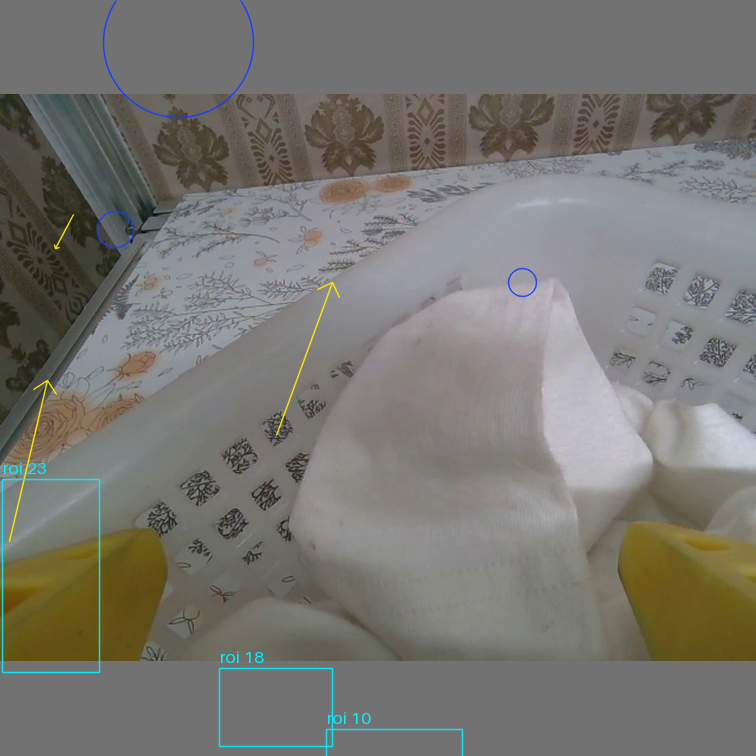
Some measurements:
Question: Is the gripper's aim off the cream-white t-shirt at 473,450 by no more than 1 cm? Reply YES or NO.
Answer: NO

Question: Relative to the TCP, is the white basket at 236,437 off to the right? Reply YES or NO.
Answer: NO

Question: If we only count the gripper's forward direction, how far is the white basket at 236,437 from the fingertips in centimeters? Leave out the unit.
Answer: 1.6

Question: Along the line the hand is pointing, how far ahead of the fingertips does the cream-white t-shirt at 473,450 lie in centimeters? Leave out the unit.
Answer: 1.0

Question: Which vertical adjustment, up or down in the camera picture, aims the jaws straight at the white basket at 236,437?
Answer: up

